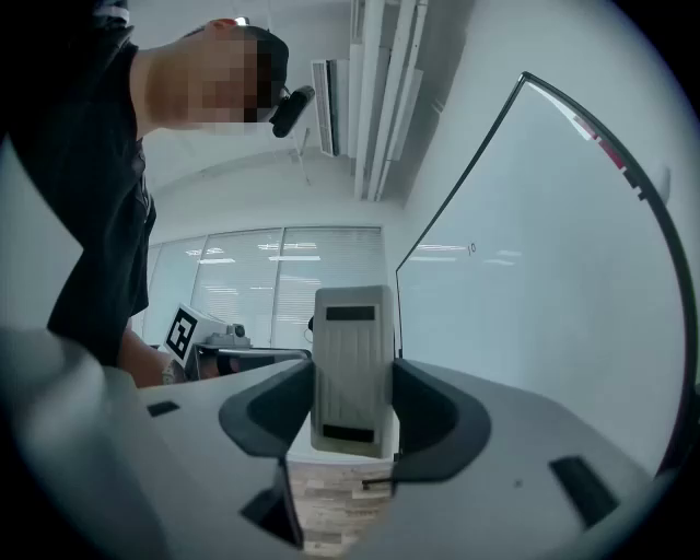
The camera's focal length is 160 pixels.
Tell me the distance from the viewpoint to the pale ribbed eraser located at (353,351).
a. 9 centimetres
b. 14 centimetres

a.

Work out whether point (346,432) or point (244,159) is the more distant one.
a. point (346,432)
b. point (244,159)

b.

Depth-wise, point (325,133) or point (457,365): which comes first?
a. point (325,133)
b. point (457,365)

b.

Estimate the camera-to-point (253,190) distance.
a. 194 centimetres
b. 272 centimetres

a.

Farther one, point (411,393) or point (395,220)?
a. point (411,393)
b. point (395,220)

b.

